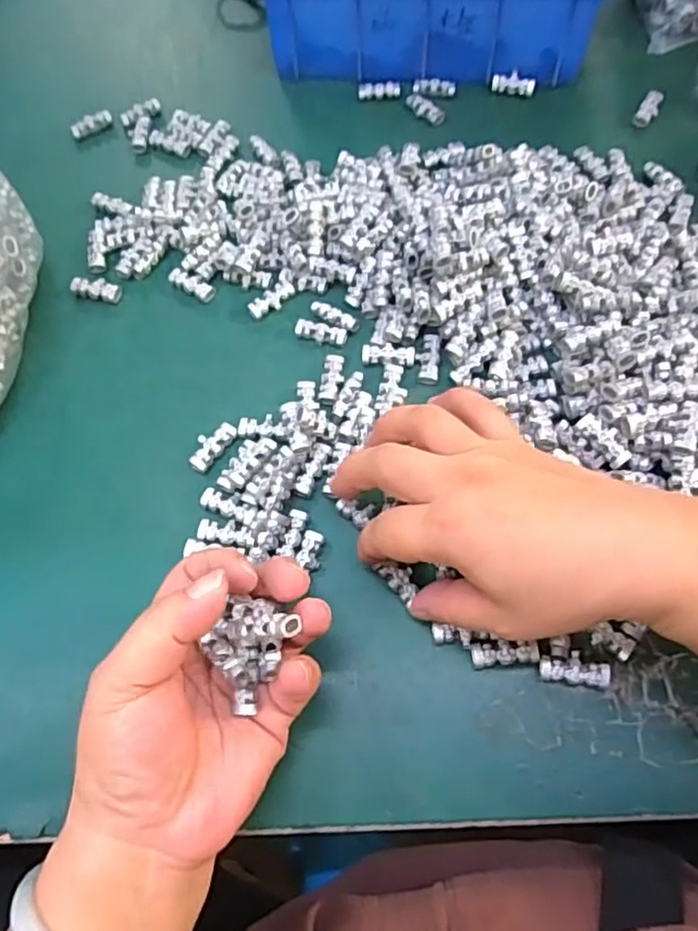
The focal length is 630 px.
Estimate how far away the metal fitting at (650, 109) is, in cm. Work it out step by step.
Endpoints: (658, 90), (639, 128)
Physical size ≈ 2.9 cm
Size in the image = √((658 − 639)² + (128 − 90)²) = 42 px
Depth = focal length × physical size / size in the image = 630 × 2.9 / 42 = 43.5 cm
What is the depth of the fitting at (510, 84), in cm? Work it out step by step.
Endpoints: (490, 81), (536, 87)
Physical size ≈ 3.3 cm
Size in the image = √((536 − 490)² + (87 − 81)²) = 46 px
Depth = focal length × physical size / size in the image = 630 × 3.3 / 46 = 45.2 cm
